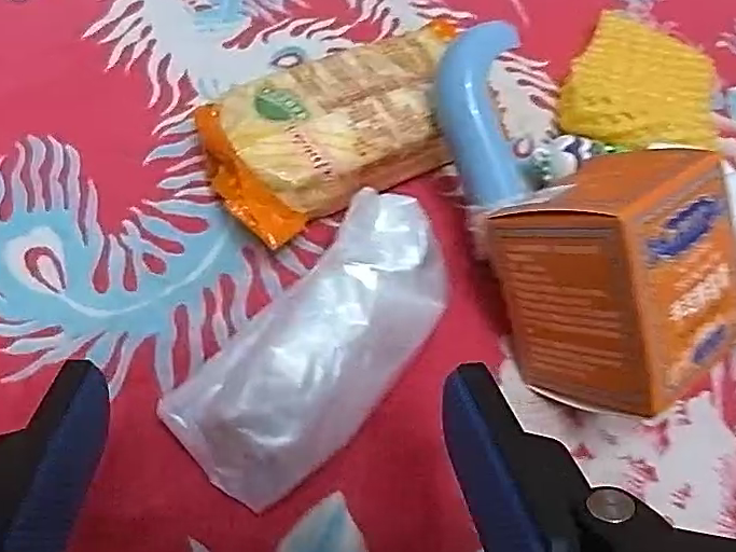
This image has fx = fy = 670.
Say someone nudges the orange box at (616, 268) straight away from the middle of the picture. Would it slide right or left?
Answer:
Right.
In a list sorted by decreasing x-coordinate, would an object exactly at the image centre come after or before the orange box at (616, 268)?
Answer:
After.
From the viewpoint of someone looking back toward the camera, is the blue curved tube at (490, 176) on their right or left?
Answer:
Left.
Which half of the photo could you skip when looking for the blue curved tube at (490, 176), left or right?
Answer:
Left.
